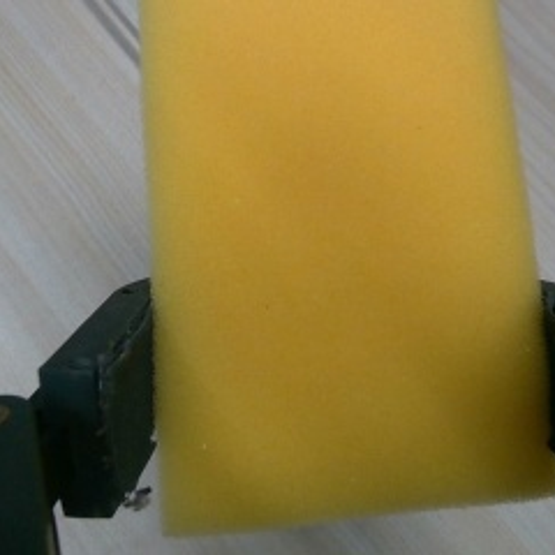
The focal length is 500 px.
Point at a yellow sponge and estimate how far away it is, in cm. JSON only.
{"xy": [350, 352], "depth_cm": 8.4}
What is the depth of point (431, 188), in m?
0.087
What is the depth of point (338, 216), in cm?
8.6
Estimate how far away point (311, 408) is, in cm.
8.3
